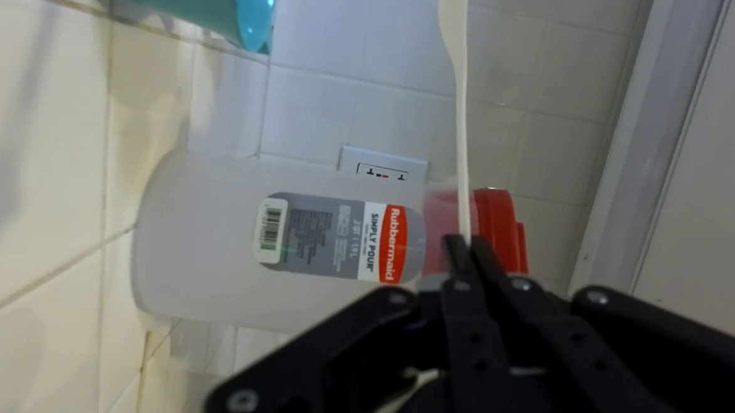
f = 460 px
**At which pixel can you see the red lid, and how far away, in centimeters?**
(501, 227), 29.3 centimeters

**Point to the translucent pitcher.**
(211, 237)

